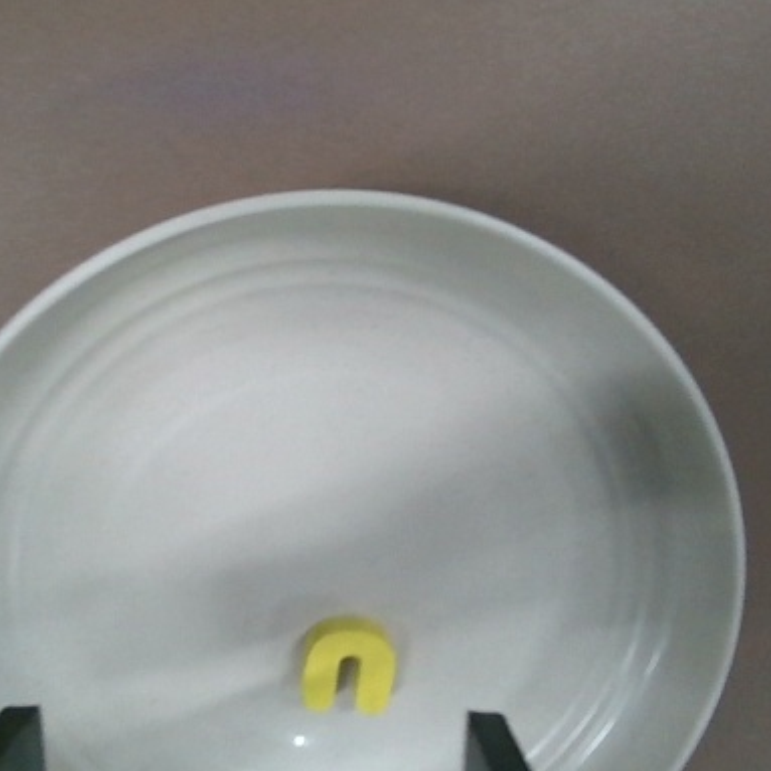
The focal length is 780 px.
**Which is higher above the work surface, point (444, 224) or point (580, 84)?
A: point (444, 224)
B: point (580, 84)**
A

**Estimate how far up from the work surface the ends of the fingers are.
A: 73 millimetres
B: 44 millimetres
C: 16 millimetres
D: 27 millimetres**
B

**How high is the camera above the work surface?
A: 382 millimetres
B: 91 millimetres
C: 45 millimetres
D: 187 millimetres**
D

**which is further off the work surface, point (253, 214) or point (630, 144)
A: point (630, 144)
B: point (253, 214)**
B

